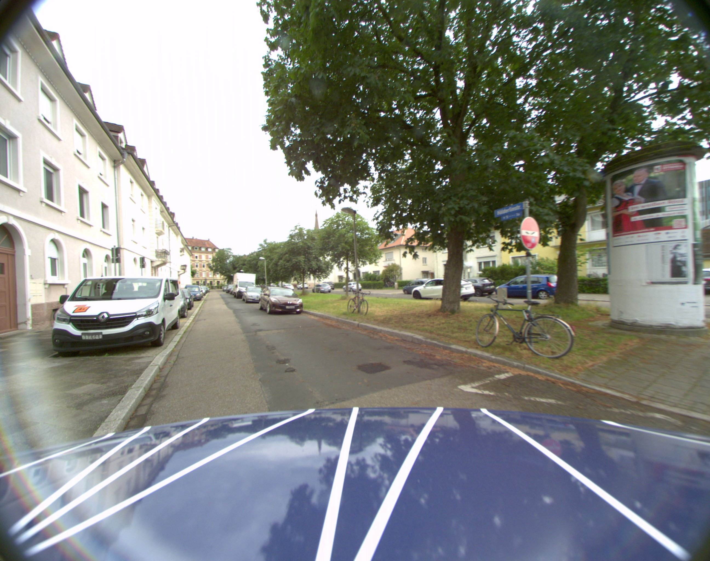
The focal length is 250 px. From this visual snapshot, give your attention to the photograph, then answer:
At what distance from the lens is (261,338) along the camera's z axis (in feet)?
25.1

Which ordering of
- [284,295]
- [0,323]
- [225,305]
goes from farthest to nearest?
[225,305] > [284,295] > [0,323]

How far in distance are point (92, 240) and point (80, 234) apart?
4.51ft

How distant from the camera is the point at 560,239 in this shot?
8.68m

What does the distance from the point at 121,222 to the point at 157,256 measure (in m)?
9.20

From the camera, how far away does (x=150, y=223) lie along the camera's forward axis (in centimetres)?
2337

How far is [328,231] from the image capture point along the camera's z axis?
16.9 meters

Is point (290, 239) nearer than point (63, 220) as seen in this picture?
No

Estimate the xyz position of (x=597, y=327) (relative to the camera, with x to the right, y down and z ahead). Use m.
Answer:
(6.62, 1.22, 6.84)

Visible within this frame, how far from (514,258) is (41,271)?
32.3 meters

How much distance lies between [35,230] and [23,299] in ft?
8.27

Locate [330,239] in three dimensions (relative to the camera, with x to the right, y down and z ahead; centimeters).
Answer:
(-186, -314, 1768)

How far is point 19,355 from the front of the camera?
6.17m

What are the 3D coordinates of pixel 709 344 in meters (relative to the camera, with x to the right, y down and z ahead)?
(7.17, 1.24, 5.06)

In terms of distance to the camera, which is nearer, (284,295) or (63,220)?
(63,220)

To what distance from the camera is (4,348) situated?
681 centimetres

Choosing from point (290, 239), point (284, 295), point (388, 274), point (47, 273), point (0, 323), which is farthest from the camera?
point (388, 274)

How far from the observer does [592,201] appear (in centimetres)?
973

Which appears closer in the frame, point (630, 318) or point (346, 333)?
point (630, 318)

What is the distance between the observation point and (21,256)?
26.8 ft

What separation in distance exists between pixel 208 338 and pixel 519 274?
24.0 meters

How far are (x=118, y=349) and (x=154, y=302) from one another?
4.35 ft

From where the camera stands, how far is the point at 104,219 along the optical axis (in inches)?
590
